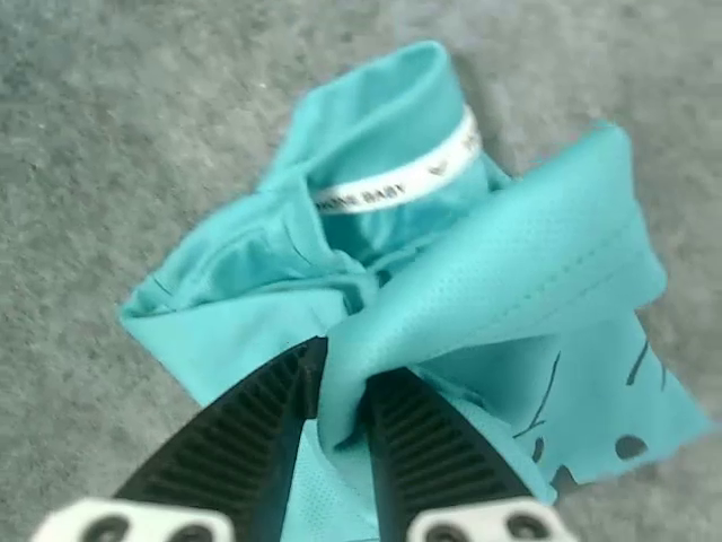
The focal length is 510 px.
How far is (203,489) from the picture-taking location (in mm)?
81

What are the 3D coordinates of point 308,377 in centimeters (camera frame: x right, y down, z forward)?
(-1.5, 2.4, 11.7)

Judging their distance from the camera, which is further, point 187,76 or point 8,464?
point 8,464

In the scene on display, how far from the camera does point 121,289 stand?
17.5 centimetres

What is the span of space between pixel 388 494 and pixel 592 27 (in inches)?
5.86

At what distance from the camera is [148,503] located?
0.254 ft

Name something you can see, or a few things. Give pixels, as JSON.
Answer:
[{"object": "teal shirt", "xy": [474, 294]}]

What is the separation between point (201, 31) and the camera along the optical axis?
5.98 inches

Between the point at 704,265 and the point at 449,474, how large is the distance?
0.15 meters

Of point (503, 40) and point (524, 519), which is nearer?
point (524, 519)

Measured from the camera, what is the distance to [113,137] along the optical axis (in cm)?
16.0

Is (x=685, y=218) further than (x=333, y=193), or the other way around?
(x=685, y=218)

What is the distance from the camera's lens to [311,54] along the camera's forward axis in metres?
0.15

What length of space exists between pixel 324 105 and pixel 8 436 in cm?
17.0

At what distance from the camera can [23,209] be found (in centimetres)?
16.5

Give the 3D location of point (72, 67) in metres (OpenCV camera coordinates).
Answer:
(-0.090, -0.061, 0.153)

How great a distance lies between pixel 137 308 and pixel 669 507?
0.748ft

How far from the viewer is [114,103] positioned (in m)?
0.16
